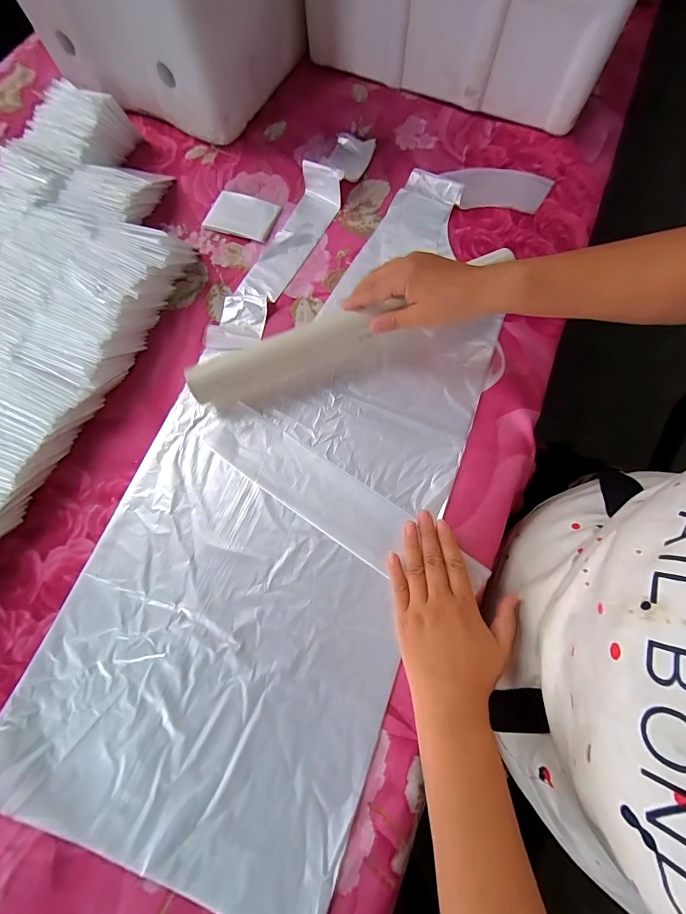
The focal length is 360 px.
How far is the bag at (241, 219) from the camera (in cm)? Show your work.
Endpoints: (210, 208), (274, 224)
True size ≈ 8.4 cm
Size in pixels = √((274 - 210)² + (224 - 208)²) = 66 px
Depth = focal length · true size / size in pixels = 360 · 8.4 / 66 = 45.8 cm
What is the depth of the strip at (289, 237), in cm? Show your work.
Endpoints: (352, 136), (229, 334)
True size ≈ 29.0 cm
Size in pixels = √((352 - 229)² + (334 - 136)²) = 233 px
Depth = focal length · true size / size in pixels = 360 · 29.0 / 233 = 44.8 cm
